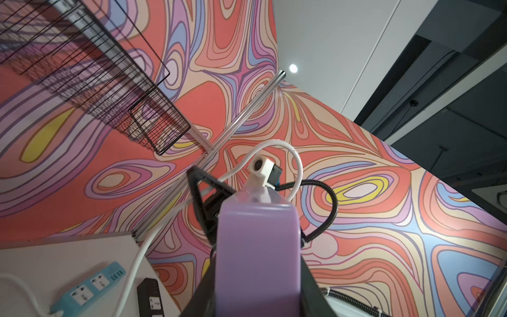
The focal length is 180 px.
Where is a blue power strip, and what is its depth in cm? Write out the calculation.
Location: (81, 296)
Edges: (81, 282), (95, 301)
Span in pixels = sqrt((95 - 81)**2 + (301 - 282)**2) = 24 px
Actual span ~ 5.2 cm
Distance = focal length * actual span / span in pixels = 180 * 5.2 / 24 = 39.0 cm
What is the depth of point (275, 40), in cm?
73.9
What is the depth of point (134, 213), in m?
0.690
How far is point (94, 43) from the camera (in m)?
0.298
